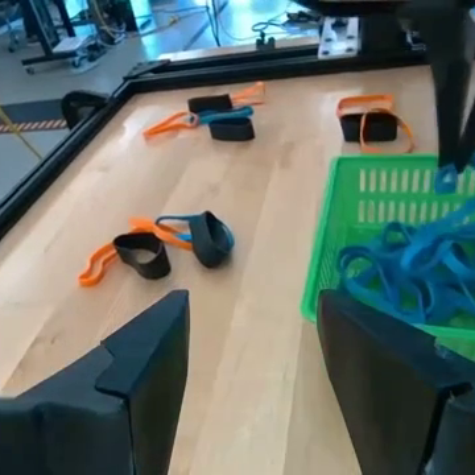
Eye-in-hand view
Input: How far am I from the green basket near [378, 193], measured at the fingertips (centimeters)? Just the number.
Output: 22.8
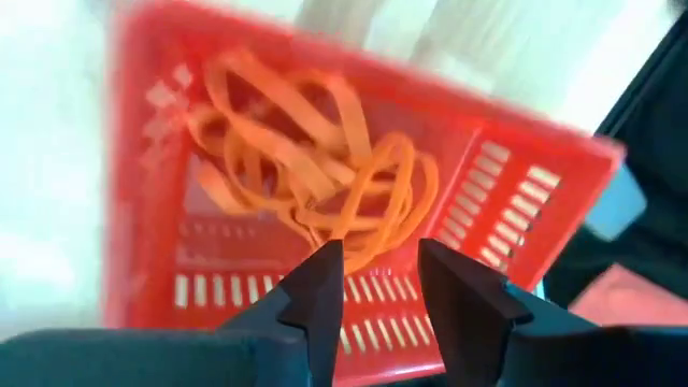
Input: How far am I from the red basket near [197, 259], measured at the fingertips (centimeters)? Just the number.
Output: 8.1
